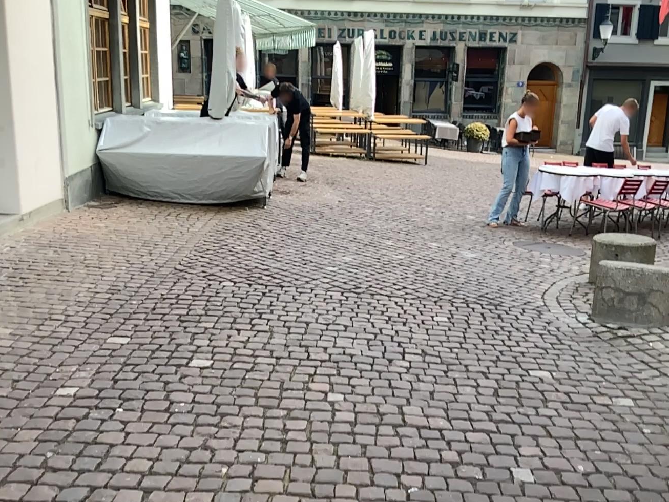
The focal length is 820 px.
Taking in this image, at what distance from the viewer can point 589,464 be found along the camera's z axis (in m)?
3.06

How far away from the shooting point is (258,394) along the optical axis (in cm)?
361

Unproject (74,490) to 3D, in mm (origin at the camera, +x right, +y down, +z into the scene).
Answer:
(-861, 795, 2695)

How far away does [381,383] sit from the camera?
3820 mm

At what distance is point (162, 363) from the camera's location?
3.93 meters

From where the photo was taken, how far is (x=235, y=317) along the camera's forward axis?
477 centimetres

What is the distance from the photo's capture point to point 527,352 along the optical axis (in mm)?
4396

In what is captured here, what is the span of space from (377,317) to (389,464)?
1.95 m

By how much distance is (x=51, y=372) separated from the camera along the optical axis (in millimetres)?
3748

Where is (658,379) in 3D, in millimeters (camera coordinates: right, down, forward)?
(1625, 645, 4067)

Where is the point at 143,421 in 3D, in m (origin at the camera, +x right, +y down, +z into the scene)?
(-0.76, 0.68, 3.26)

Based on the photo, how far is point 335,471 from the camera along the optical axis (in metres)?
2.92

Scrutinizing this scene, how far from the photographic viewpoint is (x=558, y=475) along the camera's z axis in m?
2.96
